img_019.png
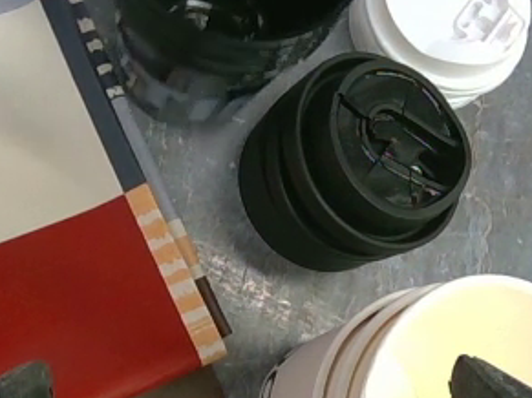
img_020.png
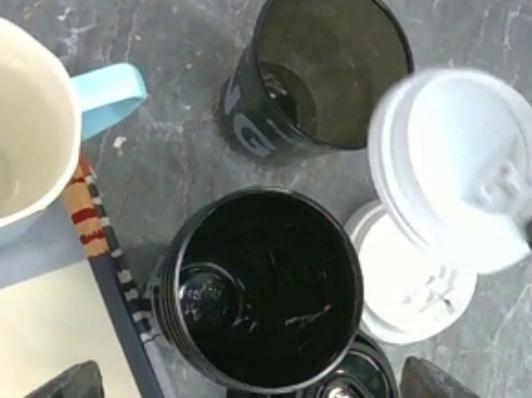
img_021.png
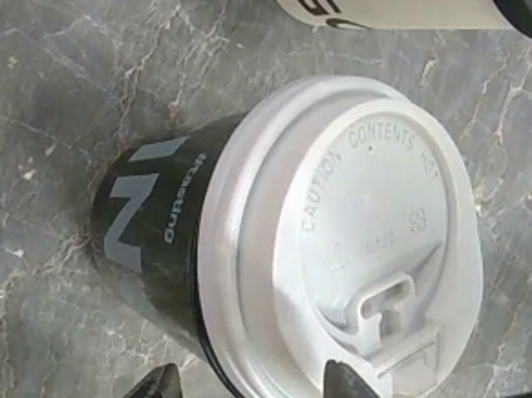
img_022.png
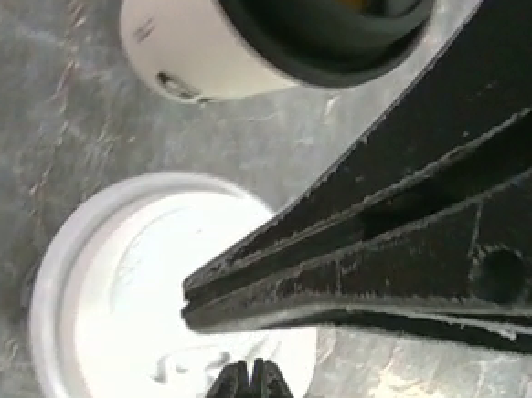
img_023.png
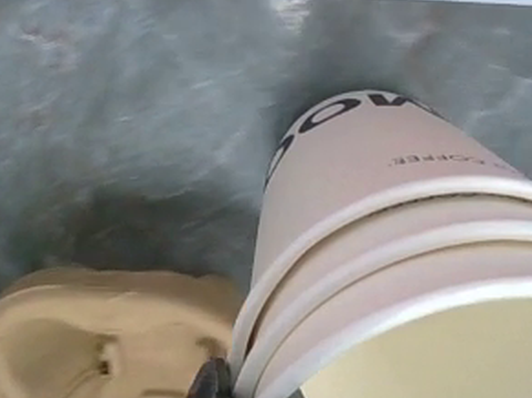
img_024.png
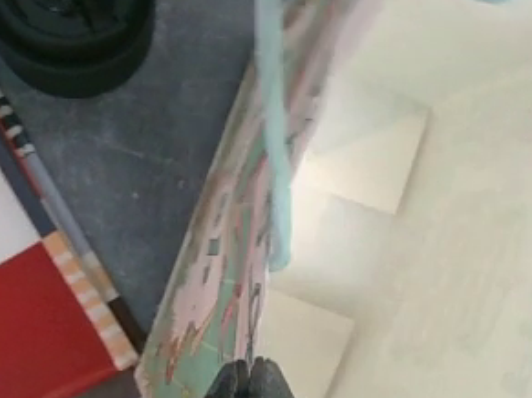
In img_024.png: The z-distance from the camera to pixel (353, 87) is 409 mm.
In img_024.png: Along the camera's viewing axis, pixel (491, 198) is 364 mm out.
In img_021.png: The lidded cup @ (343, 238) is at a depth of 168 mm.
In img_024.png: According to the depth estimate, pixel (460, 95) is 398 mm from the camera.
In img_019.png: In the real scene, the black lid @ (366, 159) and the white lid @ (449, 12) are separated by 118 mm, point to point.
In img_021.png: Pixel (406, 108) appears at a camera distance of 178 mm.
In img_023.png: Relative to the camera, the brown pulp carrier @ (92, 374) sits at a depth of 272 mm.
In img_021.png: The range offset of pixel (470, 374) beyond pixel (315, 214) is 220 mm.
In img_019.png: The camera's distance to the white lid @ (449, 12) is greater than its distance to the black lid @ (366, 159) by 74 mm.
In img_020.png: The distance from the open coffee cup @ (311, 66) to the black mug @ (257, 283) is 134 mm.
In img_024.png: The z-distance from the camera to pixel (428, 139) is 412 mm.
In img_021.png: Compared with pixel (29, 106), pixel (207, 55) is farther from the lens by 37 mm.
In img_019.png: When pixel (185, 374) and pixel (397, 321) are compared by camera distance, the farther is pixel (185, 374).
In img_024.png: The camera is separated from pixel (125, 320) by 397 mm.
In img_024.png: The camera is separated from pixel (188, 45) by 421 mm.
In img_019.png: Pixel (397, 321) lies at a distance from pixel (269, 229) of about 141 mm.
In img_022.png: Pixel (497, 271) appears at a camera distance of 95 mm.
